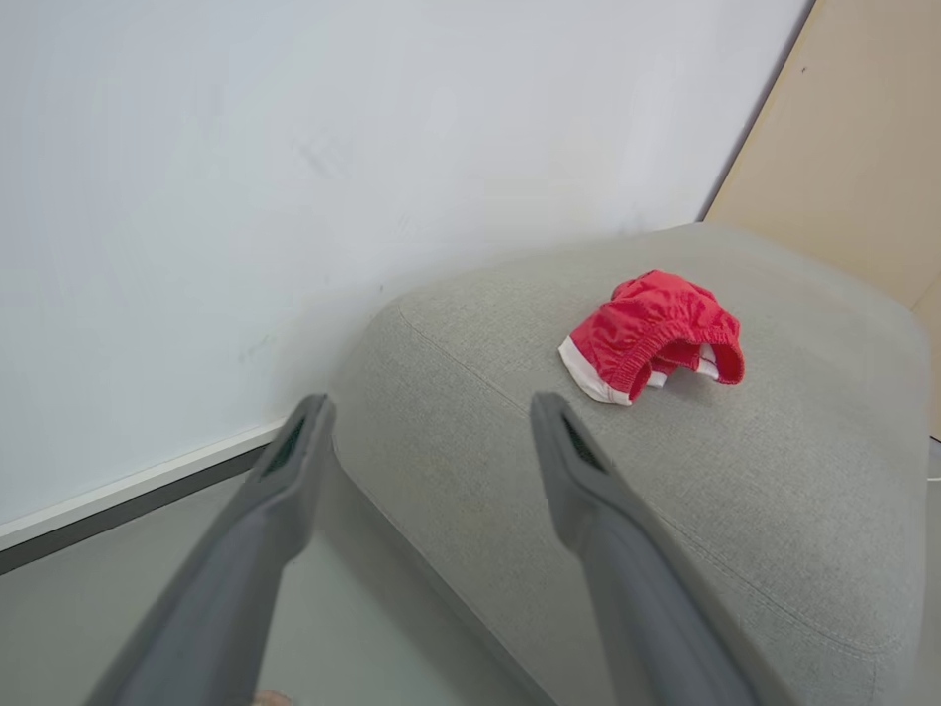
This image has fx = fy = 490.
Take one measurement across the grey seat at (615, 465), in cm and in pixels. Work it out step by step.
Actual size ≈ 61.4 cm
Opposite edges: (343, 465), (925, 465)
Size in the image = 925 − 343 = 582 px
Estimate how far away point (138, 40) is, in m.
0.358
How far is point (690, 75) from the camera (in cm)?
95.9
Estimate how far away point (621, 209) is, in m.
1.102
